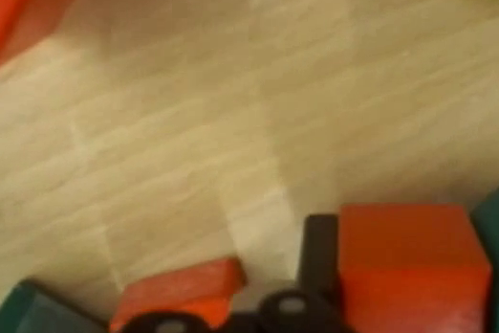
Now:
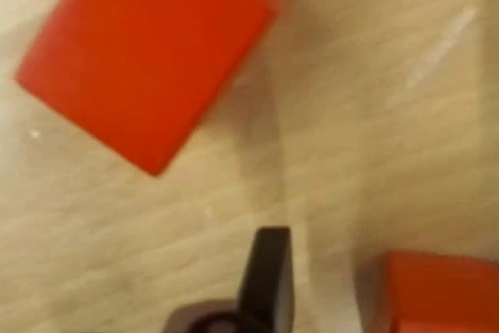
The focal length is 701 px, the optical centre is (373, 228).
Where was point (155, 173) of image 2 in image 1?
out of view
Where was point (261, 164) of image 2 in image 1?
[125, 73]
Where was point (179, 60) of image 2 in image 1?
out of view
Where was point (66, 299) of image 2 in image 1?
out of view
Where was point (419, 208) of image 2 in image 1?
[296, 114]
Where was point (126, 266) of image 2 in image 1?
out of view
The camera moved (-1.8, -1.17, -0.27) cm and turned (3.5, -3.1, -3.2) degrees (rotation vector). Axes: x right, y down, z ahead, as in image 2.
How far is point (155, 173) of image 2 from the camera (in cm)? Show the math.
Same point in image 1: out of view, so can't triangulate
Estimated depth ≈ 11.8 cm
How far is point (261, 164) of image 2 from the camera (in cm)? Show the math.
Same point in image 1: (125, 73)
Lens distortion: small
Without the rotation = (125, 73) rotated by (-3.5, 3.1, 3.2) degrees = (177, 107)
Shift in x = 177 - 261 = -84 px
Pixels from centre = 177 - 373 = -196 px
Depth = (focal length * move right - pixels from centre * move ahead) / shift = (701 * (-1.8) - (-196) * (-0.27)) / (-84) = (-1261.8 - 52.92) / (-84) = -1314.72 / (-84) = 15.7 cm
